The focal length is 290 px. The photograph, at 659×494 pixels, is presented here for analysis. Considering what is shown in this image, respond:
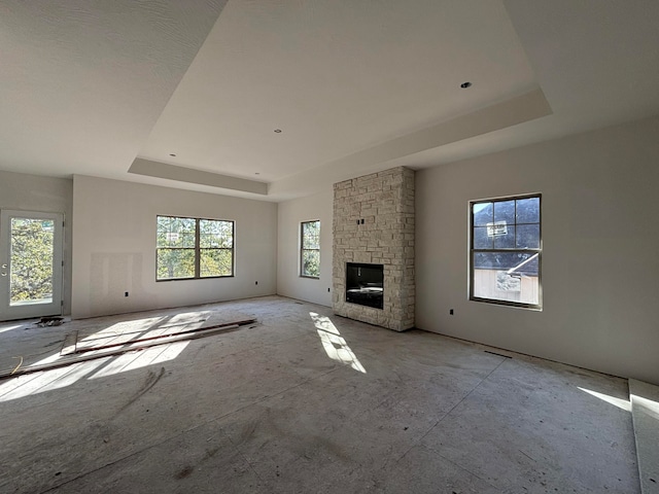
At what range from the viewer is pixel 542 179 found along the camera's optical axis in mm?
3969

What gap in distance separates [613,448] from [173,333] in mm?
5461

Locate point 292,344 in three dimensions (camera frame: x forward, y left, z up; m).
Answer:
(4.50, 0.56, -1.50)

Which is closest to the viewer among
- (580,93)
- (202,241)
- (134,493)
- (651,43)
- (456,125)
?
(134,493)

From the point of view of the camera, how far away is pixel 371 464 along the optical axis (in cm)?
203

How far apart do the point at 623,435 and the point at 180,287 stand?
7.85 metres

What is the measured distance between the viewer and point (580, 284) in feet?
12.0

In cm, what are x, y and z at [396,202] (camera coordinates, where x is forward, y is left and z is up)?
(526, -121, 81)

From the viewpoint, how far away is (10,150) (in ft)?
14.7

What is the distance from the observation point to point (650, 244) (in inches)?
127

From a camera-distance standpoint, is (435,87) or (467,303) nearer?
(435,87)

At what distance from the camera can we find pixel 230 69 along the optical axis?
2.88 meters

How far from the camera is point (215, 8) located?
1.82 m

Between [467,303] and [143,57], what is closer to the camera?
[143,57]

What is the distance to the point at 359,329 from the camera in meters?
5.35

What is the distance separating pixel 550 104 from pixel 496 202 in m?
1.72

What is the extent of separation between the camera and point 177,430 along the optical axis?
93.7 inches

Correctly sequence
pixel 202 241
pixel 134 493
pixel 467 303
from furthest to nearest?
pixel 202 241
pixel 467 303
pixel 134 493

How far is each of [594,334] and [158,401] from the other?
4.97 metres

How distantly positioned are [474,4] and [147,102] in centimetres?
306

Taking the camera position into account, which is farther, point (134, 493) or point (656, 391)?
point (656, 391)

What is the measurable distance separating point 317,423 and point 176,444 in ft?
3.58

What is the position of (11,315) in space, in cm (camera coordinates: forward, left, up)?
(571, 620, -134)
